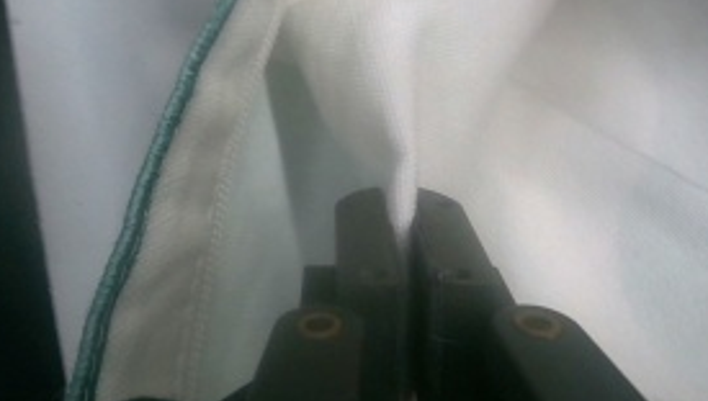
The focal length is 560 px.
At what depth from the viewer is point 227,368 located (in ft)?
0.399

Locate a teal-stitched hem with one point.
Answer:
(173, 114)

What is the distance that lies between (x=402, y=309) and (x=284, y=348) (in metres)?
0.021

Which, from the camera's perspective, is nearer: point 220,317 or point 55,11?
point 220,317

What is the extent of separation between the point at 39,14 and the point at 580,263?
171 mm

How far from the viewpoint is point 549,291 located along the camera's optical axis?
135 mm

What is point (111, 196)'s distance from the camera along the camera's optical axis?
151 millimetres

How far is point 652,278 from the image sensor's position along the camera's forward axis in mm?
140

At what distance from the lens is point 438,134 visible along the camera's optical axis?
0.429ft

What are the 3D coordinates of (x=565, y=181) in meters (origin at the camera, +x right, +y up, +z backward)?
(0.055, 0.005, -0.147)

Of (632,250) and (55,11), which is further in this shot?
(55,11)

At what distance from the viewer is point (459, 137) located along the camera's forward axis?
13.5 cm

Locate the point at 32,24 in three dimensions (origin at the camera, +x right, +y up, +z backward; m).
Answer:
(-0.098, 0.053, -0.167)

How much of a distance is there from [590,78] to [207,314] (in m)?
0.127

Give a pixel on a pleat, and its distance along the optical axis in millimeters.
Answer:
(392, 142), 105 millimeters

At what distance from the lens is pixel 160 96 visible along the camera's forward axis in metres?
0.162

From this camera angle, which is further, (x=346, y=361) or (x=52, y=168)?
(x=52, y=168)

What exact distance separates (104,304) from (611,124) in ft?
0.463

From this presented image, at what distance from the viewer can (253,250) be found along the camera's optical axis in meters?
0.131
